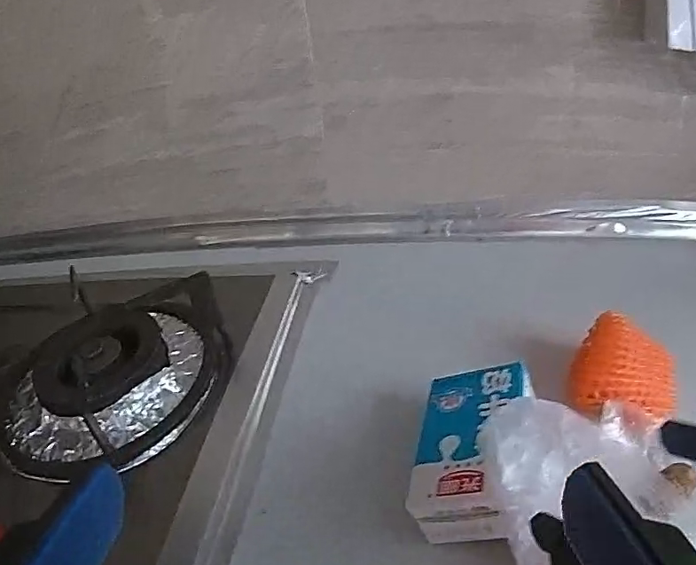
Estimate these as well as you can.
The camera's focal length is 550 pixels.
how far between the surface at (13, 349) and the surface at (500, 309)
In millimeters, please.
492

If I'm looking through this camera, how far away is the surface at (511, 430)? In millimeters, please.
250

Tell me if the surface at (427, 532) is farther away than the surface at (613, 160). Answer yes or no.
no

